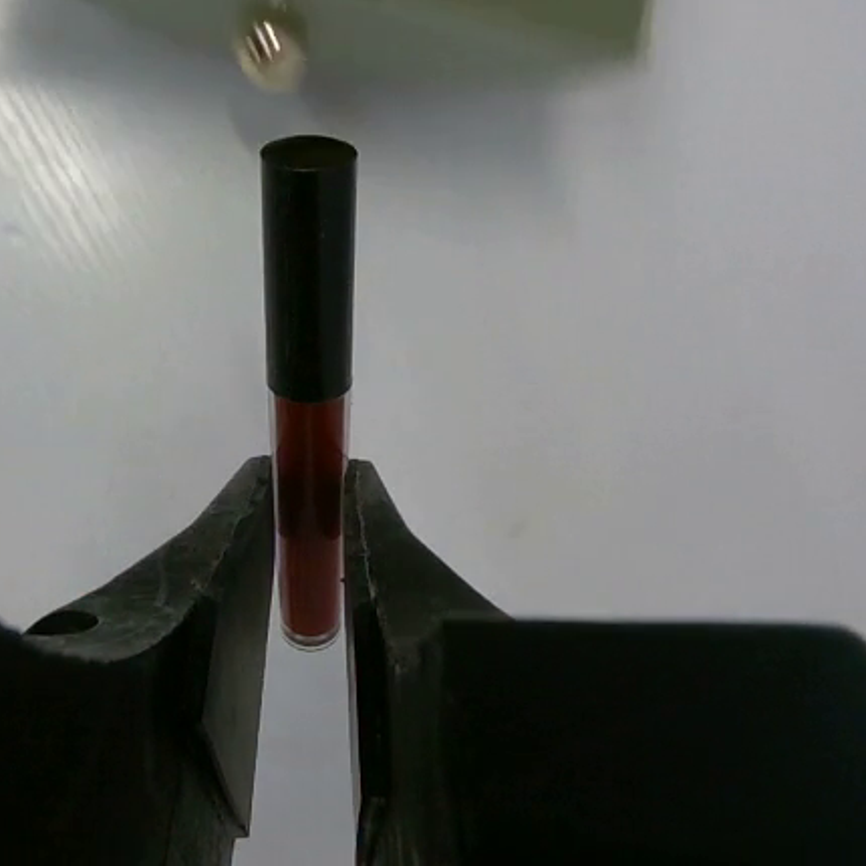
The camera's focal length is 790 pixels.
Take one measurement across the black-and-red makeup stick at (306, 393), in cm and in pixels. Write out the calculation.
True size ≈ 1.2 cm
Edge pixels: (272, 393), (347, 393)
Size in pixels = 347 - 272 = 75 px
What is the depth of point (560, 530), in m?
0.34
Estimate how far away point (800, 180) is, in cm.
36.3
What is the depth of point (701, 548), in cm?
36.5
